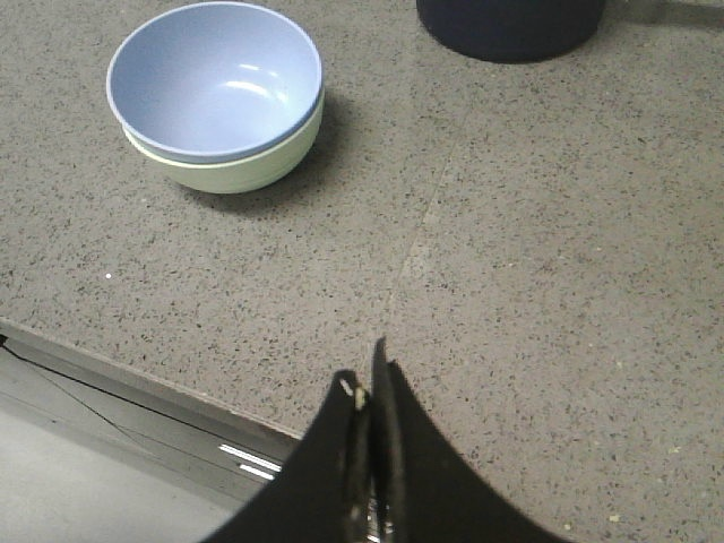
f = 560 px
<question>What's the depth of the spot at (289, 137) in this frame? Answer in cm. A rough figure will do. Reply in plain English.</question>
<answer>Approximately 34 cm.</answer>
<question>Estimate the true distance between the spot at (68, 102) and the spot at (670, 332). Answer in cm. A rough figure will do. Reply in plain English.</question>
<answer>Straight line: 46 cm.</answer>
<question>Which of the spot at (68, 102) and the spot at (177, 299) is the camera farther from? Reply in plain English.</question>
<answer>The spot at (68, 102) is further.</answer>
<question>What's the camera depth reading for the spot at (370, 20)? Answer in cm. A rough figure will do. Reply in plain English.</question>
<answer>The camera is 49 cm from the spot at (370, 20).</answer>
